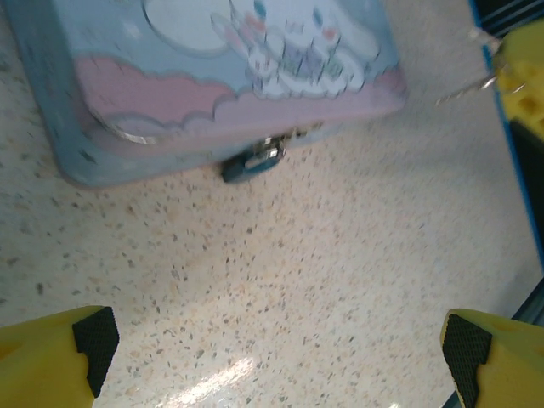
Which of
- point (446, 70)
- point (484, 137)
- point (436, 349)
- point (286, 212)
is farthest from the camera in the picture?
point (484, 137)

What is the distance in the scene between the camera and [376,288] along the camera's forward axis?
10.13 inches

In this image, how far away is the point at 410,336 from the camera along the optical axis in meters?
0.273

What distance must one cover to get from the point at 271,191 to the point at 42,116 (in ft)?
0.408

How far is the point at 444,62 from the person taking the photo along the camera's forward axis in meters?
0.436

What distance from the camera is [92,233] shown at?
0.144 metres

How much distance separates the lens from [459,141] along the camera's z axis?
1.365 feet

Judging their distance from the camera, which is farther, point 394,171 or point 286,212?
point 394,171

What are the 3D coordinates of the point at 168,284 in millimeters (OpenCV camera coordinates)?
(-50, 39, 160)

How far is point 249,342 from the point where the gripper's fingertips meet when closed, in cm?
9.8

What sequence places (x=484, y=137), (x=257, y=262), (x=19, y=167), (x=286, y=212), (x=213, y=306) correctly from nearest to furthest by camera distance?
(x=19, y=167), (x=213, y=306), (x=257, y=262), (x=286, y=212), (x=484, y=137)

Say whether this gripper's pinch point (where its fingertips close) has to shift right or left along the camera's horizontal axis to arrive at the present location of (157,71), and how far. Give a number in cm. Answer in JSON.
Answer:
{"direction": "left", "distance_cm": 3.5}

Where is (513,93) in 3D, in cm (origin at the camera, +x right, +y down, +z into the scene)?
(11.1, -5.0, 15.0)

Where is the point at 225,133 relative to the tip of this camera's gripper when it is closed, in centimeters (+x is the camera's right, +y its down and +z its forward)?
(-1.6, -5.7, 1.6)

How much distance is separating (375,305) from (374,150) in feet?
0.431

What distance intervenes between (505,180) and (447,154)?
0.189 m

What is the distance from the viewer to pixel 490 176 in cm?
46.4

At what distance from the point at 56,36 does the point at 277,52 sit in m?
0.073

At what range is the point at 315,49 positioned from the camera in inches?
5.64

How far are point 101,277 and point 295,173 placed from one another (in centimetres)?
13.4

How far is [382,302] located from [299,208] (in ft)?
0.348

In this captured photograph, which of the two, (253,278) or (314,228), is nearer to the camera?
(253,278)

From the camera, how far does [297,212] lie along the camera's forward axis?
0.221 m

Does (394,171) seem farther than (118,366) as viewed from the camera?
Yes

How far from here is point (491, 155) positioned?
1.585 ft

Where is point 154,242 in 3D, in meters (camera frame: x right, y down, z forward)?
(-0.057, 0.019, 0.160)

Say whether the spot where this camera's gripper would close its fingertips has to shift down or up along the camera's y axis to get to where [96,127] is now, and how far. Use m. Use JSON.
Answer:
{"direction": "up", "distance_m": 0.054}
